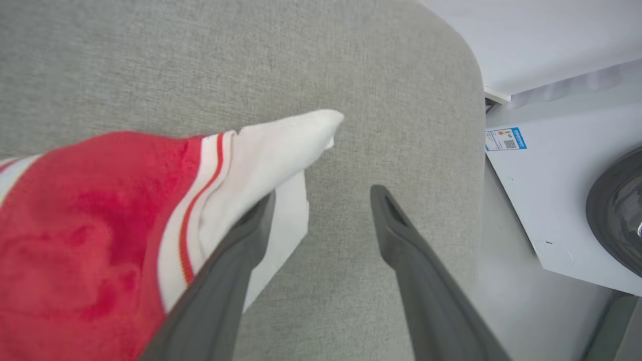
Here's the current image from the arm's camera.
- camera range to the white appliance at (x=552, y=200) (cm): 72.0
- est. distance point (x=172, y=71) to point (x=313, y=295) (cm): 16.5
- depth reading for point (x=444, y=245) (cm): 22.6
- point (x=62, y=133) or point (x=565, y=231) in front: point (x=62, y=133)
